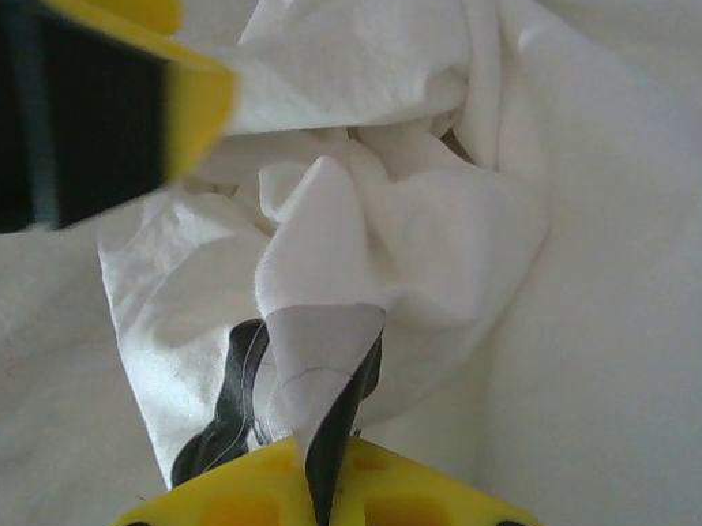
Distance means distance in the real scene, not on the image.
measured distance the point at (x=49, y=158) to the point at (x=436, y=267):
11.2 cm
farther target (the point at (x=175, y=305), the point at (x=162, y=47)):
the point at (x=175, y=305)
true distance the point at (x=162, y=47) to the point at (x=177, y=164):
3.1 cm
